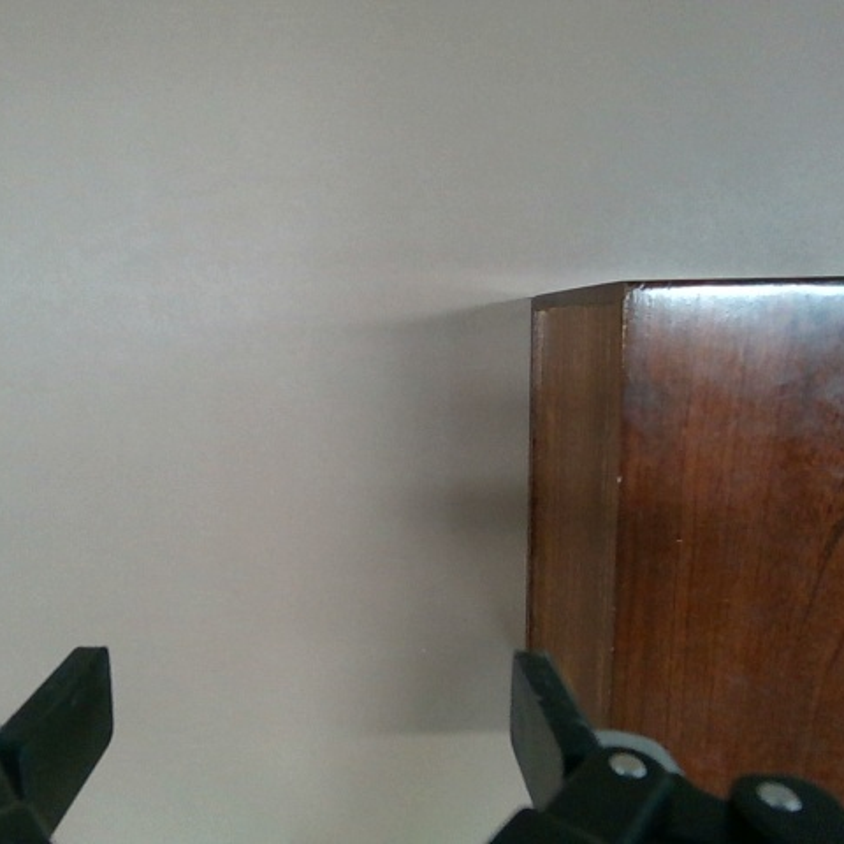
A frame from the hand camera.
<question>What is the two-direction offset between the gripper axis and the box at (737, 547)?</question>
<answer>23.8 cm to the right and 2.9 cm down</answer>
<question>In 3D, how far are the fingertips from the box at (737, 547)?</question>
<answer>33.7 cm</answer>
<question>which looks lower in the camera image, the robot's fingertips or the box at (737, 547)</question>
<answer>the robot's fingertips</answer>
